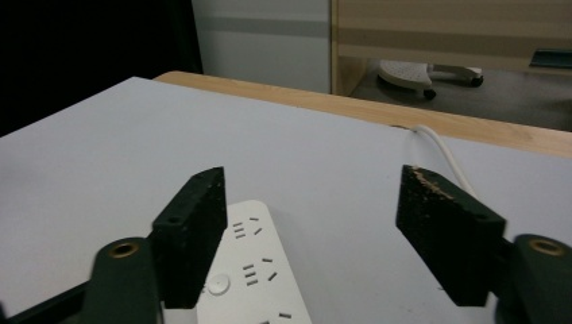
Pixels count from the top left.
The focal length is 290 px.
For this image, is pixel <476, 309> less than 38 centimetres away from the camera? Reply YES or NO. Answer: YES
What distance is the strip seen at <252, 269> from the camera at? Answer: 20.6 centimetres
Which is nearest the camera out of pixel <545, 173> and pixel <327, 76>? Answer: pixel <545, 173>
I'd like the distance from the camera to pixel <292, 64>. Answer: 147.1 centimetres
